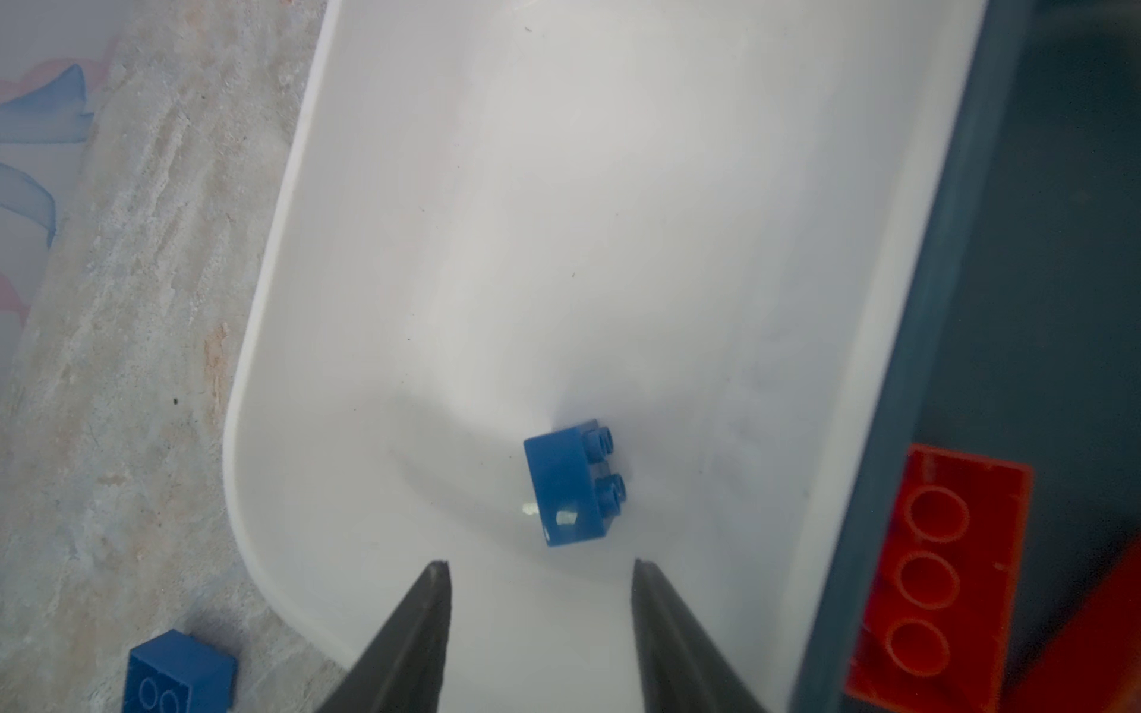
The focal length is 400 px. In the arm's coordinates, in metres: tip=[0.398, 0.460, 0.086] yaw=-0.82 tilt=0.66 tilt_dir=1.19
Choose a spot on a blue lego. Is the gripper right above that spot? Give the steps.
Blue lego: pixel (580, 494)
Where the gripper would land: (568, 544)
Gap right in the image ≈ 0.004 m
Gap up in the image ≈ 0.014 m
Image right, in the arm's axes = (cos(yaw), sin(yaw)) = (cos(-0.82), sin(-0.82)) = (0.682, -0.731)
Image up, in the arm's axes = (-sin(yaw), cos(yaw)) = (0.731, 0.682)
Move = gap right · image right + gap up · image up = 0.004 · (0.682, -0.731) + 0.014 · (0.731, 0.682) = (0.013, 0.007) m
Goal = tip + move = (0.398, 0.460) + (0.013, 0.007) = (0.411, 0.467) m
Distance to move = √(0.013² + 0.007²) = 0.015 m
Lined up (within 0.02 m)? 0.015 < 0.02, so yes
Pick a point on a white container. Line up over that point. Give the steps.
White container: pixel (604, 204)
Where the gripper would land: (568, 544)
Gap right in the image ≈ 0.009 m
Gap up in the image ≈ 0.114 m
Image right, in the arm's axes = (cos(yaw), sin(yaw)) = (cos(-0.82), sin(-0.82)) = (0.682, -0.731)
Image up, in the arm's axes = (-sin(yaw), cos(yaw)) = (0.731, 0.682)
Move = gap right · image right + gap up · image up = 0.009 · (0.682, -0.731) + 0.114 · (0.731, 0.682) = (0.089, 0.071) m
Goal = tip + move = (0.398, 0.460) + (0.089, 0.071) = (0.487, 0.531) m
Distance to move = √(0.089² + 0.071²) = 0.114 m
Lined up to begin with (within 0.02 m)? 0.114 ≥ 0.02, so no
